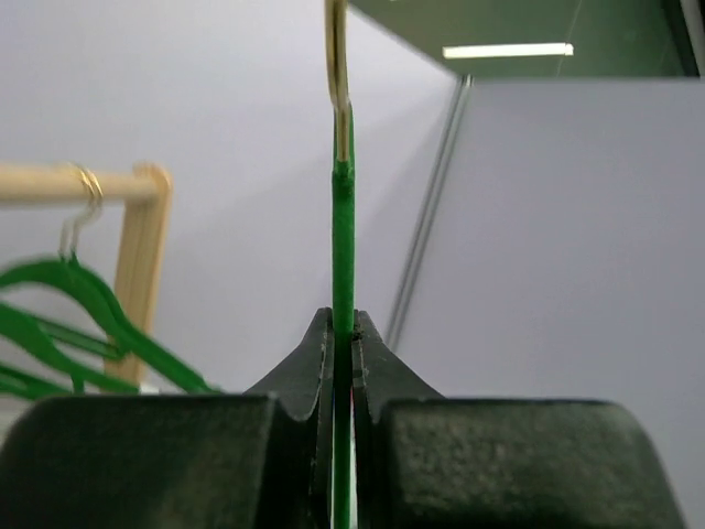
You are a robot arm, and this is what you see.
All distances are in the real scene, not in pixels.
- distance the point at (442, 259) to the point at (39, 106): 0.830 meters
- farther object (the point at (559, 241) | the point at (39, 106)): The point at (559, 241)
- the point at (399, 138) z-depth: 0.931 meters
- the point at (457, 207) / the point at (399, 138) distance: 0.229 meters
